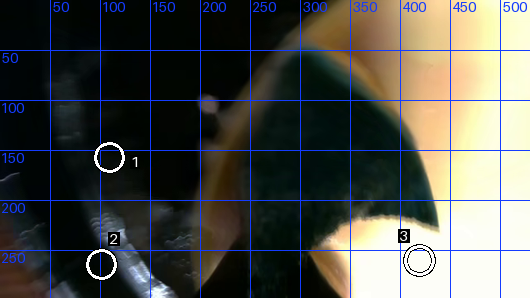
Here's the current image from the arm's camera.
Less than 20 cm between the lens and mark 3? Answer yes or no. Yes.
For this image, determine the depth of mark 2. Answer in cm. About 10.1 cm.
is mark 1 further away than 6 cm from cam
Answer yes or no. Yes.
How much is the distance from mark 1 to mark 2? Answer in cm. About 4.4 cm.
